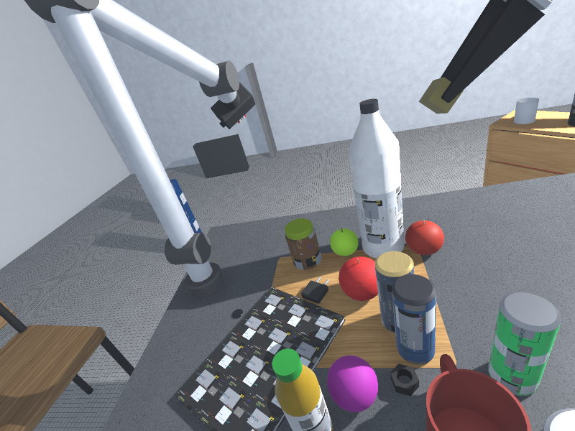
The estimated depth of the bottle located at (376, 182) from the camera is 21.2 inches.
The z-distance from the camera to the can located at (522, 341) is 12.8 inches.
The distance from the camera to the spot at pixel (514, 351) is 13.4 inches.
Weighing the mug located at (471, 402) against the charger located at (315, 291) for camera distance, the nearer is the mug.
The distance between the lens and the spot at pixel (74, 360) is 39.0 inches.
